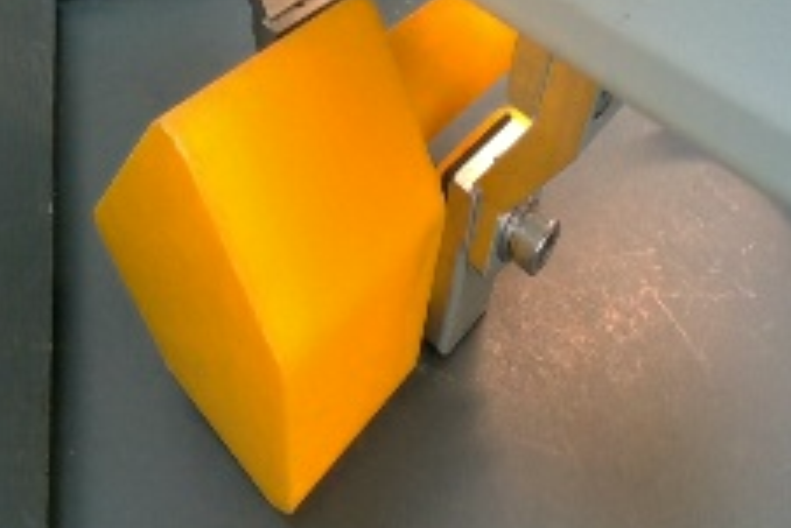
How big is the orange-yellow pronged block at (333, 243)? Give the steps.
Physical size ≈ 7.0 cm
Endpoints: (165, 353), (435, 178)
Apparent size = sqrt((435 - 165)^2 + (353 - 178)^2) = 322 px
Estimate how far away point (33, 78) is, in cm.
17.6
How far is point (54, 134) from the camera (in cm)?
18.0
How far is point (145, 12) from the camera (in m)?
0.21
